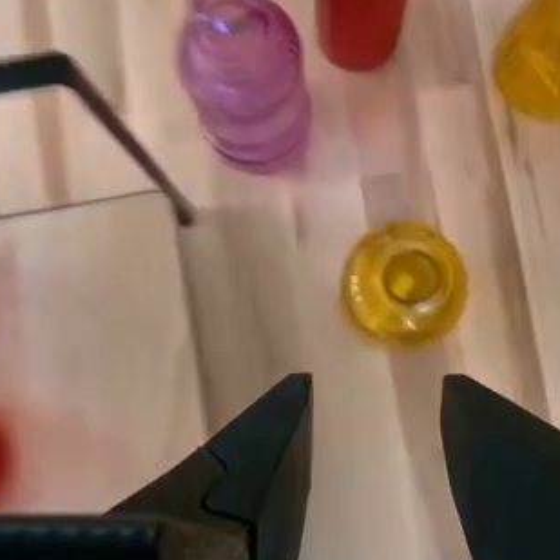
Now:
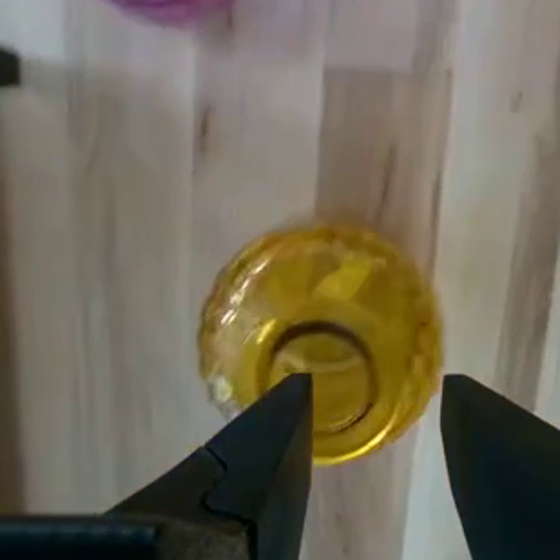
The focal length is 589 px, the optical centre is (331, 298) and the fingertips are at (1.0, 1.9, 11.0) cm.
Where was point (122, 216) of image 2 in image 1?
[260, 284]
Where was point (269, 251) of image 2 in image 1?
[361, 249]
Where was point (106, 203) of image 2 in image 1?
[250, 279]
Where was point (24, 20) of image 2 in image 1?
[194, 188]
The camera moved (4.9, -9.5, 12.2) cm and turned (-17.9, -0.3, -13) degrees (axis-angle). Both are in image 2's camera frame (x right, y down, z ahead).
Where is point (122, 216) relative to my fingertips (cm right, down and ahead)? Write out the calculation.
Same point in image 1: (260, 284)
Lens distortion: small
With the camera's turn undone = (260, 284) rotated by (17.9, 0.3, 13) degrees = (286, 77)
Shift in x = 286 − 122 = 164 px
Pixels from centre = 286 − 331 = -45 px
Depth = (focal length × move right − pixels from centre × move ahead) ÷ shift = (589 × 4.9 − (-45) × 12.2) ÷ 164 = (2886.1 − (-549)) ÷ 164 = 3435.1 ÷ 164 = 20.9 cm
Right of the camera = (x − centre x) × depth ÷ focal length = (122 − 331) × 20.9 ÷ 589 = -7.4 cm
Down from the camera = (y − centre y) × depth ÷ focal length = (216 − 298) × 20.9 ÷ 589 = -2.9 cm
From the fingertips = (right, down, depth) − fingertips = (-7.4, -2.9, 20.9) − (1.0, 1.9, 11.0) = (-8.4, -4.8, 9.9) cm
Would closing now pinch that exact spot? no
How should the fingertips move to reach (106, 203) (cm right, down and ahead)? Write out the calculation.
Same point in image 1: (250, 279)
Lens distortion: small
With the camera's turn undone = (250, 279) rotated by (17.9, 0.3, 13) degrees = (276, 69)
Shift in x = 276 − 106 = 170 px
Pixels from centre = 276 − 331 = -55 px
Depth = (focal length × move right − pixels from centre × move ahead) ÷ shift = (589 × 4.9 − (-55) × 12.2) ÷ 170 = (2886.1 − (-671)) ÷ 170 = 3557.1 ÷ 170 = 20.9 cm
Right of the camera = (x − centre x) × depth ÷ focal length = (106 − 331) × 20.9 ÷ 589 = -8.0 cm
Down from the camera = (y − centre y) × depth ÷ focal length = (203 − 298) × 20.9 ÷ 589 = -3.4 cm
From the fingertips = (right, down, depth) − fingertips = (-8.0, -3.4, 20.9) − (1.0, 1.9, 11.0) = (-9.0, -5.3, 9.9) cm
Would closing now pinch that exact spot? no
